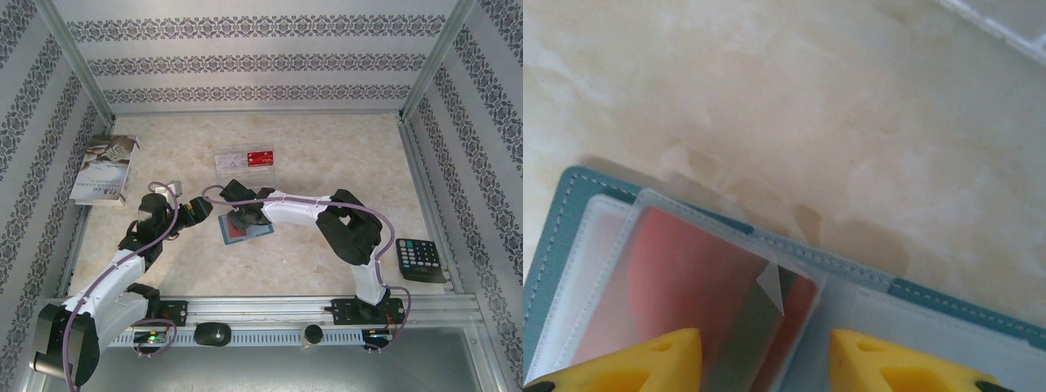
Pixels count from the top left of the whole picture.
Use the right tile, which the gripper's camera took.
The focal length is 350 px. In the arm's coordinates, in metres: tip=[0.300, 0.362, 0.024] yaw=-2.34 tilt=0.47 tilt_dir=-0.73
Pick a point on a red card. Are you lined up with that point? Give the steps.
Red card: pixel (676, 274)
Going straight down, the gripper lands at: (765, 338)
Error right in the picture ≈ -0.026 m
Error up in the picture ≈ 0.018 m
Picture right, in the arm's axes = (cos(yaw), sin(yaw)) = (cos(-2.34), sin(-2.34)) = (-0.696, -0.718)
Picture up, in the arm's axes = (-sin(yaw), cos(yaw)) = (0.718, -0.696)
Move = error right × picture right + error up × picture up = -0.026 × (-0.696, -0.718) + 0.018 × (0.718, -0.696) = (0.031, 0.006) m
Goal = tip + move = (0.300, 0.362) + (0.031, 0.006) = (0.331, 0.368) m
Length of the move = √(0.031² + 0.006²) = 0.032 m
Lined up (within 0.02 m)? 0.032 ≥ 0.02, so no
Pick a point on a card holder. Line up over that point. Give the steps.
Card holder: pixel (558, 231)
Going straight down, the gripper lands at: (765, 338)
Error right in the picture ≈ -0.064 m
Error up in the picture ≈ 0.031 m
Picture right, in the arm's axes = (cos(yaw), sin(yaw)) = (cos(-2.34), sin(-2.34)) = (-0.696, -0.718)
Picture up, in the arm's axes = (-sin(yaw), cos(yaw)) = (0.718, -0.696)
Move = error right × picture right + error up × picture up = -0.064 × (-0.696, -0.718) + 0.031 × (0.718, -0.696) = (0.067, 0.024) m
Goal = tip + move = (0.300, 0.362) + (0.067, 0.024) = (0.367, 0.386) m
Length of the move = √(0.067² + 0.024²) = 0.071 m
Lined up before moving (within 0.02 m)? 0.071 ≥ 0.02, so no
